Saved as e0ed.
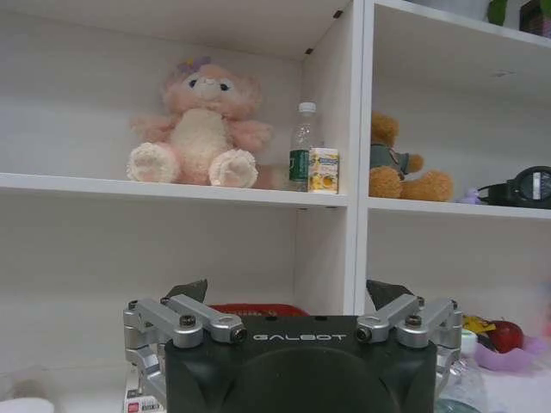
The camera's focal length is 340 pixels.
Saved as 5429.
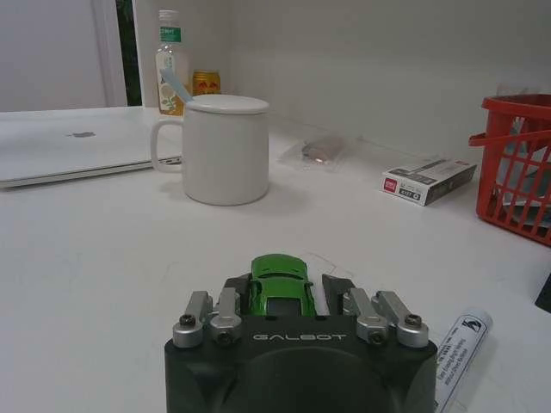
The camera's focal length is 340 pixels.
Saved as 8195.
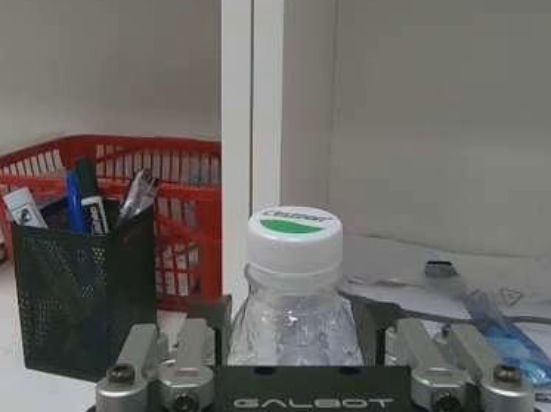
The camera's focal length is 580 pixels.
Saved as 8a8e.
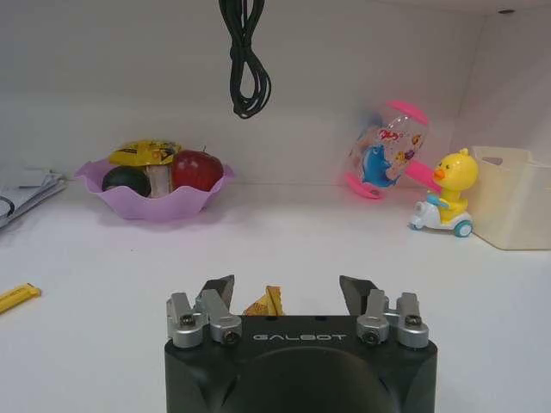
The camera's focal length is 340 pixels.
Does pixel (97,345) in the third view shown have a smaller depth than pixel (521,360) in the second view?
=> No.
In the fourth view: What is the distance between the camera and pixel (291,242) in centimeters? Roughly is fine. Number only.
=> 43
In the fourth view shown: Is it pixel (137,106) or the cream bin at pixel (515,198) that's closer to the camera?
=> cream bin at pixel (515,198)
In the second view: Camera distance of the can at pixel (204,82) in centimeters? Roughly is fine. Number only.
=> 76
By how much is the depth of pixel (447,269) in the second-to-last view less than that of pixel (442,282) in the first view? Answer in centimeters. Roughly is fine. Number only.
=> 37
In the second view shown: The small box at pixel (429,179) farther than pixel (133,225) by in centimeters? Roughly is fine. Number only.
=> 9
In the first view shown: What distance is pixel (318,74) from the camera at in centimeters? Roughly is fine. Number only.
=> 68
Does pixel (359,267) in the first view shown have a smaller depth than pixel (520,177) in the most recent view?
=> No.
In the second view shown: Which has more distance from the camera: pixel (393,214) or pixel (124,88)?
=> pixel (124,88)
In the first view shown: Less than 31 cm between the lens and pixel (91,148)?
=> No.
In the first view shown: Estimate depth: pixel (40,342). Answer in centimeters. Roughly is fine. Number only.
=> 63
